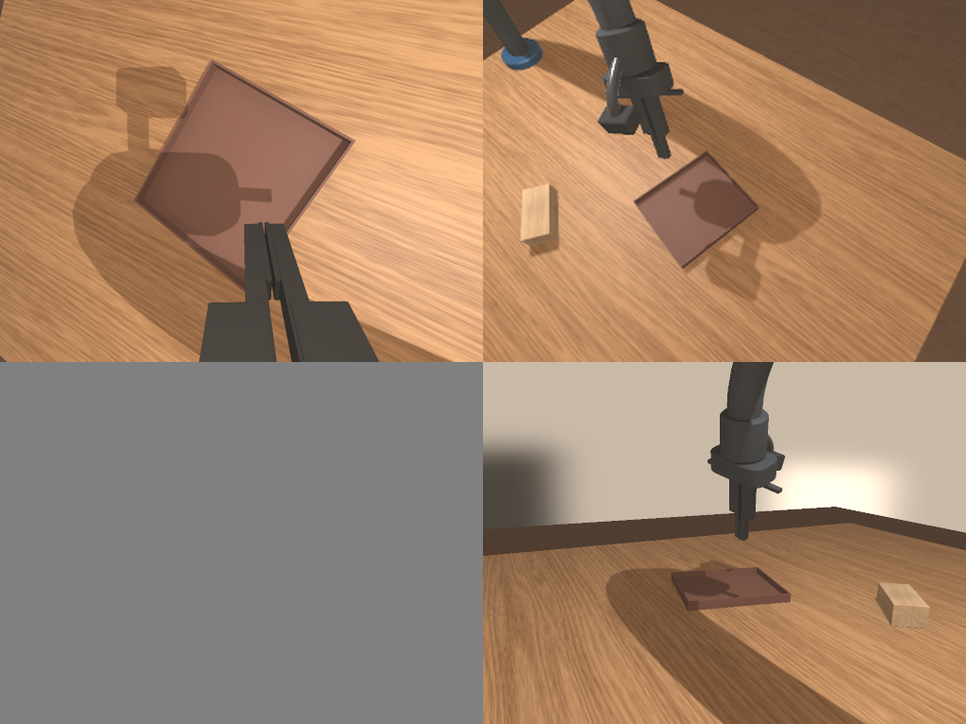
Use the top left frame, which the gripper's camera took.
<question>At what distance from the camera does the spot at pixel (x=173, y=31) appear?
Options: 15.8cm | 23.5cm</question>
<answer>23.5cm</answer>
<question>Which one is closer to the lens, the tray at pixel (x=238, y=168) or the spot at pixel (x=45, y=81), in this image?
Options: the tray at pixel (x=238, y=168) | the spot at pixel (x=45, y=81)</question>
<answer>the tray at pixel (x=238, y=168)</answer>
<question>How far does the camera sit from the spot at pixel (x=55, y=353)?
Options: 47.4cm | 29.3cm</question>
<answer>29.3cm</answer>
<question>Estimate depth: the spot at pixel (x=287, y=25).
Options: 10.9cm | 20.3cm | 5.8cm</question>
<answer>20.3cm</answer>
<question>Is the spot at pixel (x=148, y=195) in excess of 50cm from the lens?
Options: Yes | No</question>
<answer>No</answer>
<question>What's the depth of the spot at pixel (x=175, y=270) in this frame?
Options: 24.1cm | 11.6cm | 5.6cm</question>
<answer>24.1cm</answer>
